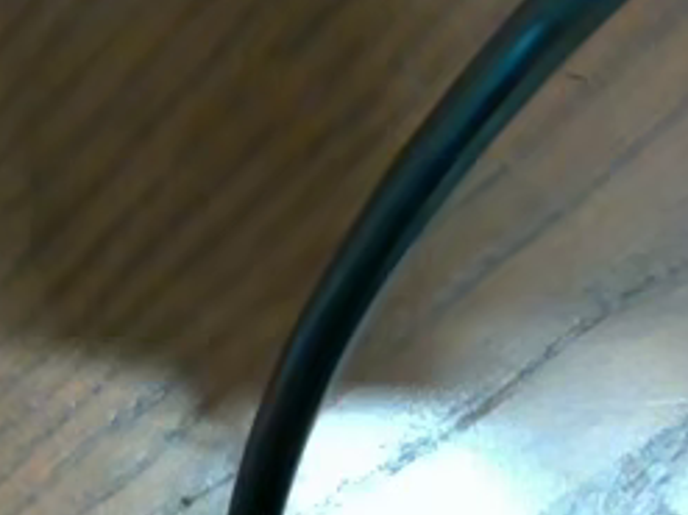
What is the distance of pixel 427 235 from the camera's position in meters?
0.117

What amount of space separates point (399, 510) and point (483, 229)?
4.1 centimetres

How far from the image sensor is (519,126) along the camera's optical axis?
4.50 inches

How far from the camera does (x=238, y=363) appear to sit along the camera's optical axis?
0.399ft

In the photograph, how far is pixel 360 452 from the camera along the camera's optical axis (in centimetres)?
12.4

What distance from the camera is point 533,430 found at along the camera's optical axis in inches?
4.84

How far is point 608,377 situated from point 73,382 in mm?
71

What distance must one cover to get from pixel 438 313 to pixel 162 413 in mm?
40

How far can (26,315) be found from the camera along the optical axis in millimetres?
120

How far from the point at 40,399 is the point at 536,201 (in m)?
0.072

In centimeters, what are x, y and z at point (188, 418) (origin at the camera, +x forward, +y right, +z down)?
(12.3, -2.2, 2.2)

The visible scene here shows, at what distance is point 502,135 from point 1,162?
0.211 feet

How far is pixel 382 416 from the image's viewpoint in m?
0.123

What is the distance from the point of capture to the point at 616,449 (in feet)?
0.405

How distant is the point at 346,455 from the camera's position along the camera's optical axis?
0.124 meters

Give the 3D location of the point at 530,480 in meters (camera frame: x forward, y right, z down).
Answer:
(0.125, 0.024, 0.030)

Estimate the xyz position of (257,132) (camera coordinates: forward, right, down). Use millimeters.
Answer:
(115, -11, -16)
